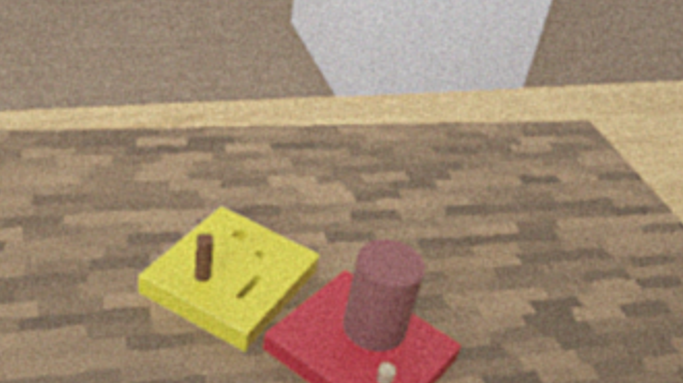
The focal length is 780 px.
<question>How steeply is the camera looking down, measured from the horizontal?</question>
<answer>37 deg</answer>
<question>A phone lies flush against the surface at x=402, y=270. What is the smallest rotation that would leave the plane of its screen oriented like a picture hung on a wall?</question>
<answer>90 deg</answer>
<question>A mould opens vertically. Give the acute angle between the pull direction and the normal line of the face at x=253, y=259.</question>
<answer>3 deg</answer>
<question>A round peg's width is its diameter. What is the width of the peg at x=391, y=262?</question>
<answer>0.04 meters</answer>
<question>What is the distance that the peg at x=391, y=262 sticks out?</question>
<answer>0.05 meters</answer>
